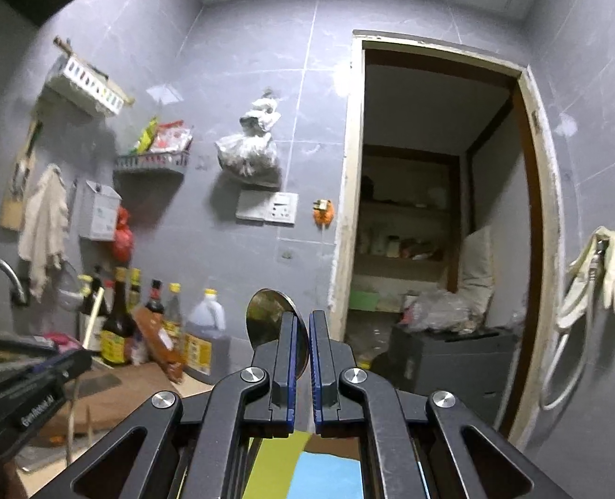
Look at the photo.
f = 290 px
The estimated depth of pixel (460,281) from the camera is 68 inches.
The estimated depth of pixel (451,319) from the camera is 44 inches.
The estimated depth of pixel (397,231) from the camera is 80 inches.
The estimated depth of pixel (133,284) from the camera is 30 inches.
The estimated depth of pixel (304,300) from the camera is 30 inches.
